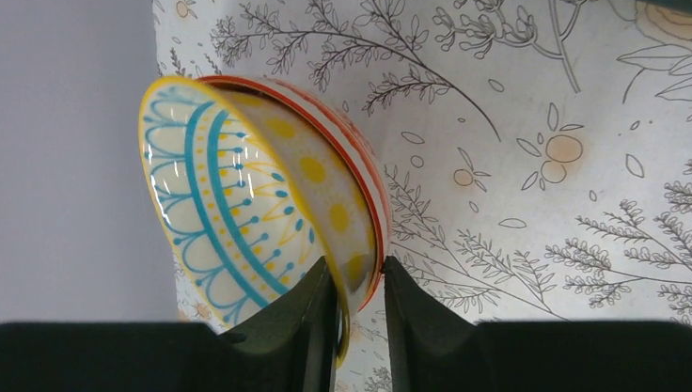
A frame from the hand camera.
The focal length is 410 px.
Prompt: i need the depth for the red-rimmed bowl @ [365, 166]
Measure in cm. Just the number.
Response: 13.8

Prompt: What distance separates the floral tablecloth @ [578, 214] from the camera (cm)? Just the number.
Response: 15.6

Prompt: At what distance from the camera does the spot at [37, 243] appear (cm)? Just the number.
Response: 29.9

